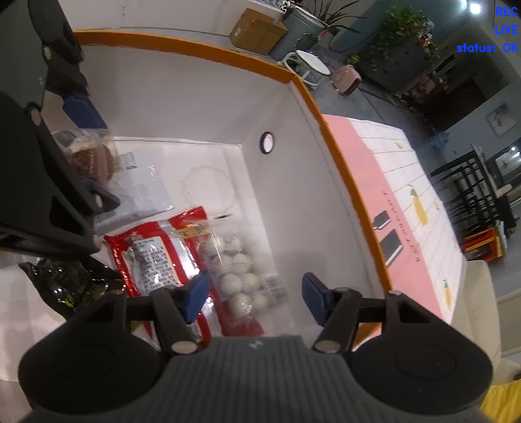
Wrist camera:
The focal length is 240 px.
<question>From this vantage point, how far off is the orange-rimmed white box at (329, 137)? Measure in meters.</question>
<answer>0.175 m</answer>
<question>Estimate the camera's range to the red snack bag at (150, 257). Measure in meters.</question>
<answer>0.159 m</answer>
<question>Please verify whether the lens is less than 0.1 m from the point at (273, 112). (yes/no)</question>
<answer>No</answer>
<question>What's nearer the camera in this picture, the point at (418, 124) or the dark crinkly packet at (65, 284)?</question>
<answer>The dark crinkly packet at (65, 284)</answer>
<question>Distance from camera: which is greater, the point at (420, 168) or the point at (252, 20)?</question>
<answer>The point at (252, 20)</answer>
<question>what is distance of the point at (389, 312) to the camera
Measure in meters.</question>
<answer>0.072 m</answer>
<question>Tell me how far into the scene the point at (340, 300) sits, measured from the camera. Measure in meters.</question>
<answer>0.087 m</answer>
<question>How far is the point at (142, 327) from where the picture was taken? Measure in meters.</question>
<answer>0.153 m</answer>
